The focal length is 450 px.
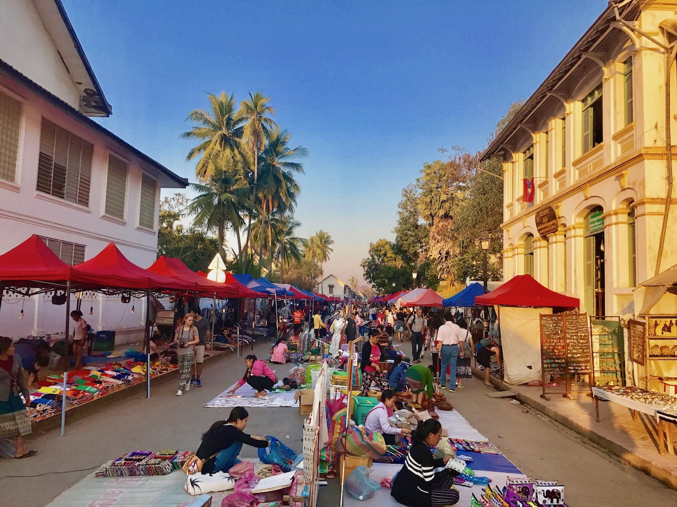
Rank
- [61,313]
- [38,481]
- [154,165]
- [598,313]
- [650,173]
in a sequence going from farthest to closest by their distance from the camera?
[154,165] → [61,313] → [598,313] → [650,173] → [38,481]

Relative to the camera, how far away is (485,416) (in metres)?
9.15

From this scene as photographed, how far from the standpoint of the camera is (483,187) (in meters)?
24.9

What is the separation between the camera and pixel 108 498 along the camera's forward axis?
504 cm

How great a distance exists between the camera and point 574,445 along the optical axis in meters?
7.37

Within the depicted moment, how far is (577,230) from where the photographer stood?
13070mm

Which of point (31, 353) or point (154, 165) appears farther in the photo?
point (154, 165)

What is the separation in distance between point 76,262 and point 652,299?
16762mm

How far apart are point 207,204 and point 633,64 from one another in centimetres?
2698

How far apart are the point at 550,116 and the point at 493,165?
11490 millimetres

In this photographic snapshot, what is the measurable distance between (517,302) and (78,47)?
1899cm

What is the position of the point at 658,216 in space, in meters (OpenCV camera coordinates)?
(6.81, -0.79, 9.59)

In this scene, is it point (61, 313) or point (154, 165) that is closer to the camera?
point (61, 313)

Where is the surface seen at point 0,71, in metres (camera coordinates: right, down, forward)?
(-8.30, -4.47, 11.08)

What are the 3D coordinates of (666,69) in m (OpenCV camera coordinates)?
(7.13, -4.02, 9.80)

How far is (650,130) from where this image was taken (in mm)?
9828

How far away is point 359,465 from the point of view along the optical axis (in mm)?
5770

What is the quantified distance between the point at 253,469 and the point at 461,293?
47.9 feet

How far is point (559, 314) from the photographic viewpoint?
1038 cm

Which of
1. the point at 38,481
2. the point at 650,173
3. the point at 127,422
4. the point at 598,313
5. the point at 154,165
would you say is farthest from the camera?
the point at 154,165

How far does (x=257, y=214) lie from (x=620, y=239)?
31489 mm

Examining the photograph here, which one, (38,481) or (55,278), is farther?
(55,278)

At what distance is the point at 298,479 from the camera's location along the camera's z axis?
16.8ft
